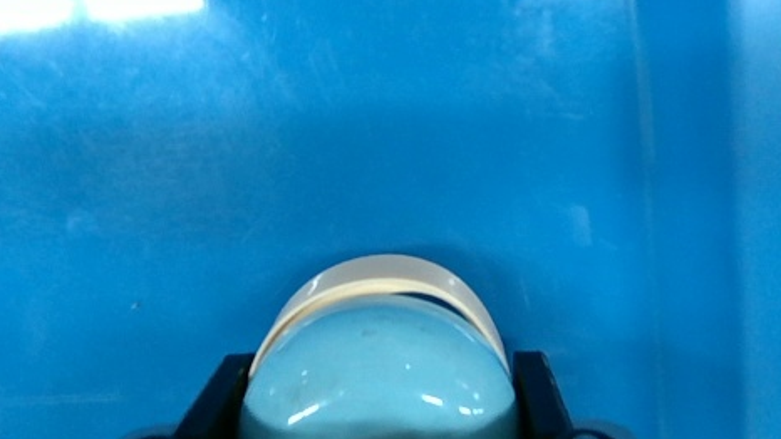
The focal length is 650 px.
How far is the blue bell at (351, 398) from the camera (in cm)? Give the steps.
Physical size ≈ 5.2 cm
Endpoints: (243, 398), (515, 398)
Apparent size = 515 − 243 = 272 px
Depth = focal length × physical size / apparent size = 650 × 5.2 / 272 = 12.4 cm
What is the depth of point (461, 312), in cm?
14.0
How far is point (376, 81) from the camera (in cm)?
15.8
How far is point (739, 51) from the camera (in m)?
0.125
